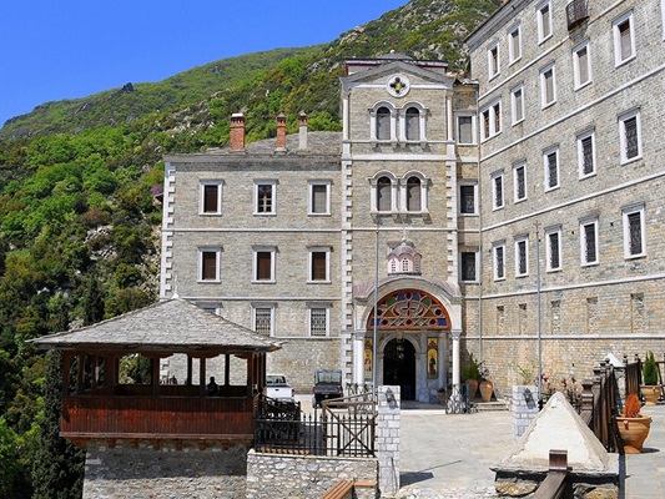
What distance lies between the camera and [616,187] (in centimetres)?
2567

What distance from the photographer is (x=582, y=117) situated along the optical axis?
27696 millimetres

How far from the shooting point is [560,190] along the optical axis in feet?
95.1

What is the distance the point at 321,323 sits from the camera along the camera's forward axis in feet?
111

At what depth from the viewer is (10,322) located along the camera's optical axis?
199ft

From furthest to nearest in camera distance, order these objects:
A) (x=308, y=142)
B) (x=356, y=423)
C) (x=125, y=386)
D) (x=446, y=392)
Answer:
(x=308, y=142) > (x=446, y=392) > (x=125, y=386) > (x=356, y=423)

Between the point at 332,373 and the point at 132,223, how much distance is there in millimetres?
48761

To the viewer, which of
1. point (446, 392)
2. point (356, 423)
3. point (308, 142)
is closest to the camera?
point (356, 423)

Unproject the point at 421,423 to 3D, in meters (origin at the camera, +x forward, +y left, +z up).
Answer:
(25.53, -3.03, -5.96)

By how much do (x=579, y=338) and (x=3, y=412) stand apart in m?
38.3

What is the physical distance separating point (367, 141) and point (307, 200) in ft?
12.7

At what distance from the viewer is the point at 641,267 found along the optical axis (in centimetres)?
2430

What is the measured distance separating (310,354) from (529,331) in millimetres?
9579

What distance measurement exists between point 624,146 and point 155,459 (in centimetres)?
1820

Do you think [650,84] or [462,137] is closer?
[650,84]

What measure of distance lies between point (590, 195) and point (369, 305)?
9.92m

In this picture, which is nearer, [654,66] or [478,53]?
[654,66]

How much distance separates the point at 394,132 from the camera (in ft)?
113

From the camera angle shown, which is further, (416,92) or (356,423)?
(416,92)

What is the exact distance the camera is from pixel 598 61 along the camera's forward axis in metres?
26.9

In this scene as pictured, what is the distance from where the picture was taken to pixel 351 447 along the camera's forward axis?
17490 mm

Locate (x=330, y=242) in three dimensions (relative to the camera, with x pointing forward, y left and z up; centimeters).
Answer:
(3413, 12, 31)

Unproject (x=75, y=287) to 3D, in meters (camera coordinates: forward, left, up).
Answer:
(67.81, 23.50, -3.48)
